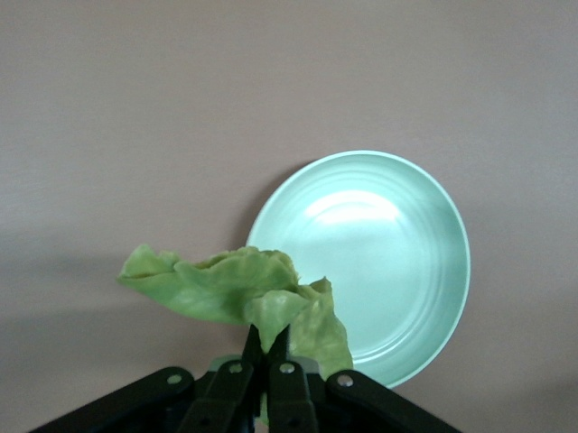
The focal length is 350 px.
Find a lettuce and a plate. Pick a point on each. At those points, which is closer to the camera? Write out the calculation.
Lettuce: pixel (246, 286), depth ~ 13.9 cm
Plate: pixel (362, 220), depth ~ 30.2 cm
Depths: 13.9 < 30.2
Closer to the camera: lettuce
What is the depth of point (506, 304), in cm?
34.9
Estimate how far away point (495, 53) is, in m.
0.34
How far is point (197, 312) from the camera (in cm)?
14.0
